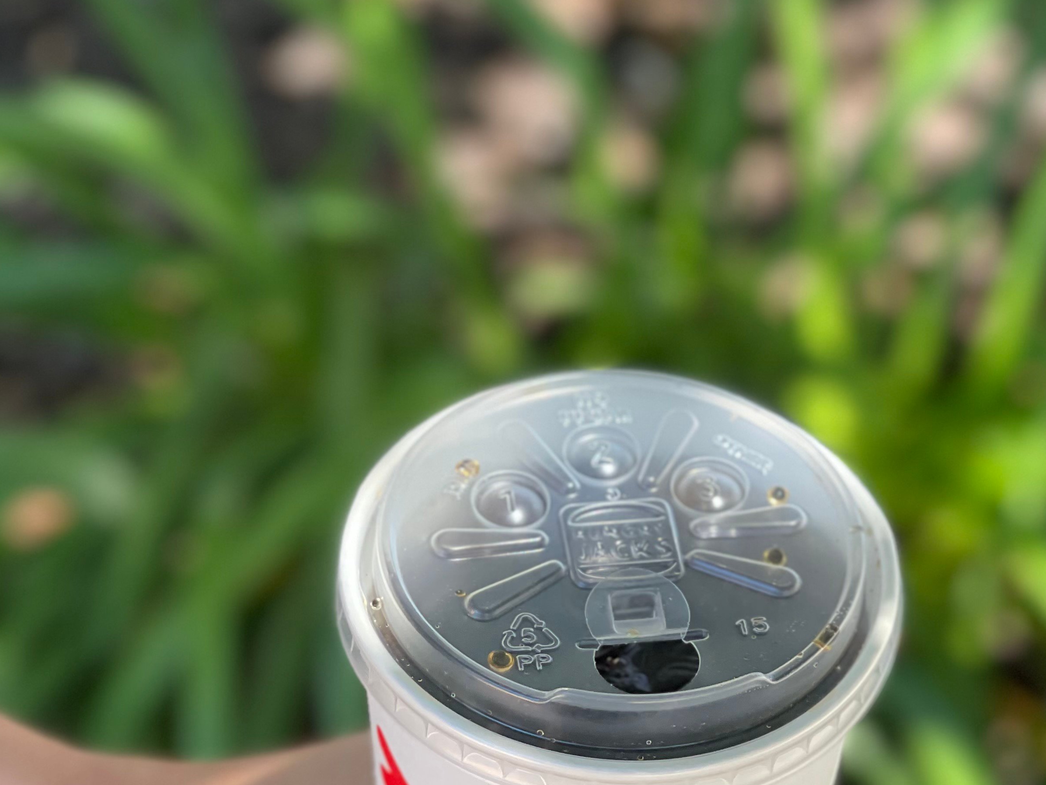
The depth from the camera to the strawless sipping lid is 43 cm.
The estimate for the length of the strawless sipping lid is 9 cm.
